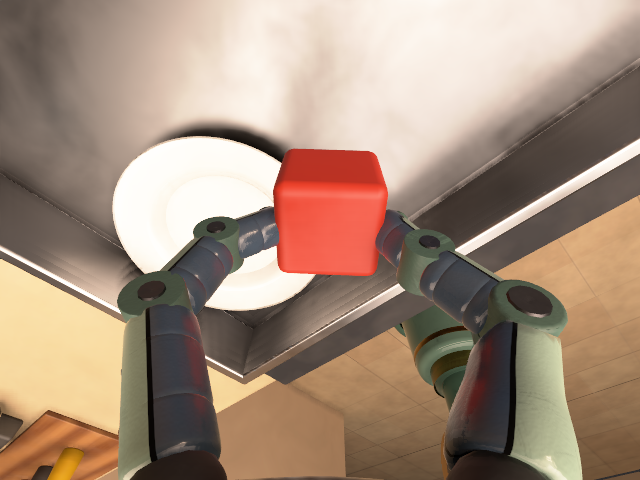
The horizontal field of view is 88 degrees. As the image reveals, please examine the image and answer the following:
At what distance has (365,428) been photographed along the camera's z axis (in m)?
2.444

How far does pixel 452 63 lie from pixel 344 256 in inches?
6.73

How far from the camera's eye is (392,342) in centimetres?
183.8

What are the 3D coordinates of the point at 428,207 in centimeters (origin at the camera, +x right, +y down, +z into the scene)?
(8.4, -2.5, 25.6)

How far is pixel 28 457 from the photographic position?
56.2 cm

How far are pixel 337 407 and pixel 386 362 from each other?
600 millimetres

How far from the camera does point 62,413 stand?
484 millimetres

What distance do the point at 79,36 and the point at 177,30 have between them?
58 mm

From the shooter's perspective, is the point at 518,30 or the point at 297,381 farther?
the point at 297,381

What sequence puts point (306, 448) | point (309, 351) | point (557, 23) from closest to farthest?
1. point (557, 23)
2. point (309, 351)
3. point (306, 448)

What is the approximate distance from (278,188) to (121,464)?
0.185 ft

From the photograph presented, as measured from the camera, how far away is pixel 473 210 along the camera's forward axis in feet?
0.718

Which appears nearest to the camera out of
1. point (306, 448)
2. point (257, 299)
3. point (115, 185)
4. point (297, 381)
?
point (115, 185)

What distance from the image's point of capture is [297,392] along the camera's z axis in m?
2.114

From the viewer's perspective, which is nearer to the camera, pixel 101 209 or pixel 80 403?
pixel 101 209

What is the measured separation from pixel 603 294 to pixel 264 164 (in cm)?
198.3

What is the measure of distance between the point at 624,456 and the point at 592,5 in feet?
12.576

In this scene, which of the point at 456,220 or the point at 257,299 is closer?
the point at 456,220

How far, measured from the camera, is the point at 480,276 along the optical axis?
65 mm

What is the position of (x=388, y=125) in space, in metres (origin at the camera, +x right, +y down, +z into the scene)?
(0.045, -0.076, 0.219)

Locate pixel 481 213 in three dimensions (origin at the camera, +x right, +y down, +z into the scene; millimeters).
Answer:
(104, -17, 212)

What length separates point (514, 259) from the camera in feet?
0.945

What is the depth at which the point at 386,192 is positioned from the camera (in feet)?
0.257
